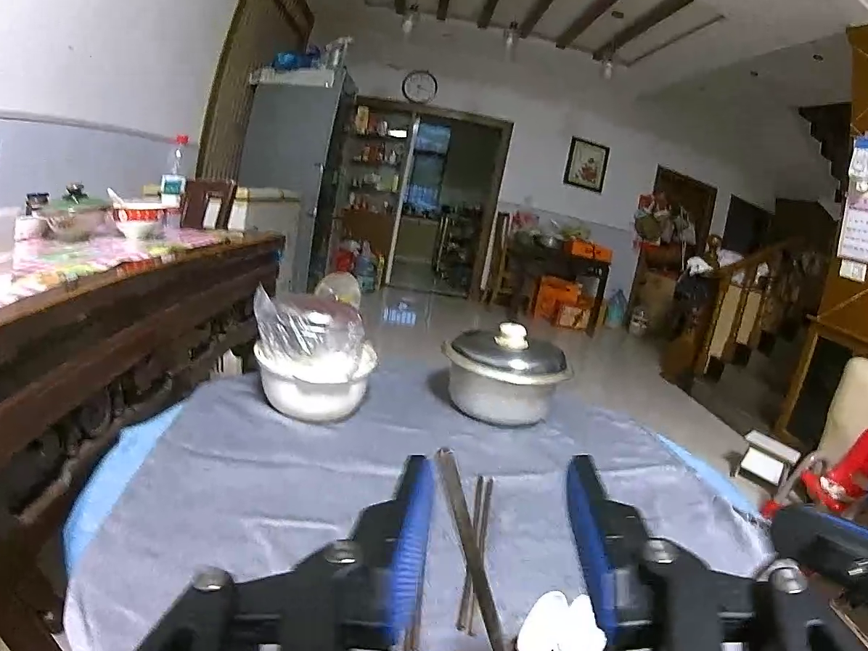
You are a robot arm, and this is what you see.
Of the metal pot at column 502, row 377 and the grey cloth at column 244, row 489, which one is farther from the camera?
the metal pot
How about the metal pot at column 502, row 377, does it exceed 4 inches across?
yes
